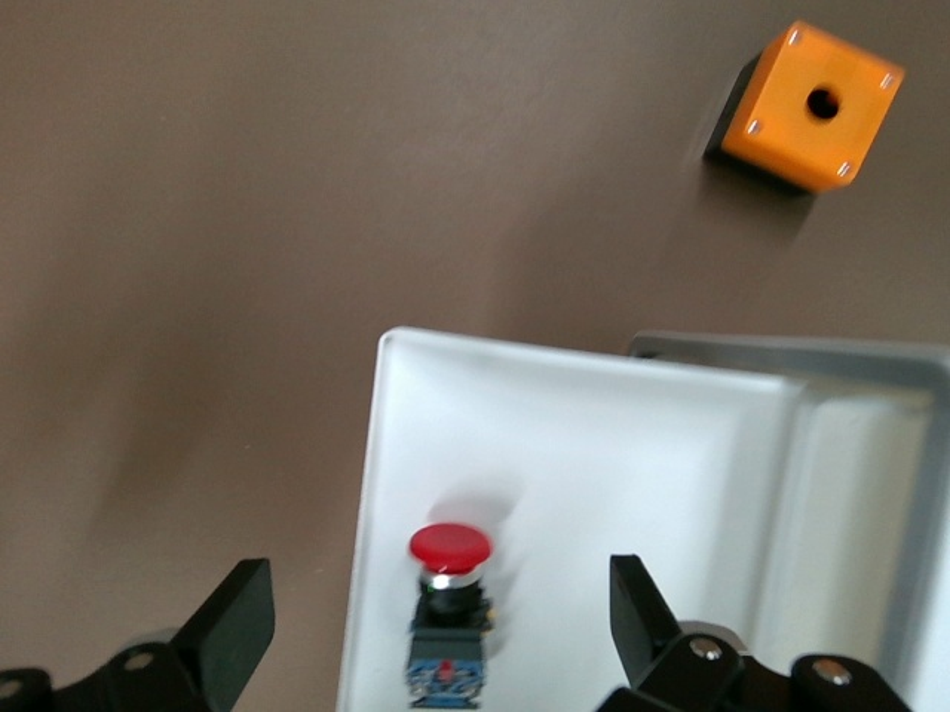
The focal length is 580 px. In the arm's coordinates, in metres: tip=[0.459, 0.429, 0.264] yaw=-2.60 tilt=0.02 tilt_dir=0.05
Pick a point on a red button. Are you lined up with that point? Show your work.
Red button: at (450, 549)
Spot straight below the gripper: (457, 457)
Offset right in the picture ~ -0.003 m
Offset up in the picture ~ -0.033 m
Picture right, in the arm's axes = (cos(yaw), sin(yaw)) = (cos(-2.60), sin(-2.60)) = (-0.857, -0.516)
Picture up, in the arm's axes = (-sin(yaw), cos(yaw)) = (0.516, -0.857)
Move = offset right * picture right + offset up * picture up = -0.003 * (-0.857, -0.516) + (-0.033) * (0.516, -0.857) = (-0.014, 0.030) m
New position = tip + move = (0.459, 0.429) + (-0.014, 0.030) = (0.445, 0.459) m
Distance to move = sqrt((-0.014)**2 + 0.030**2) = 0.033 m
Lined up (within 0.02 m)? 0.033 >= 0.02, so no
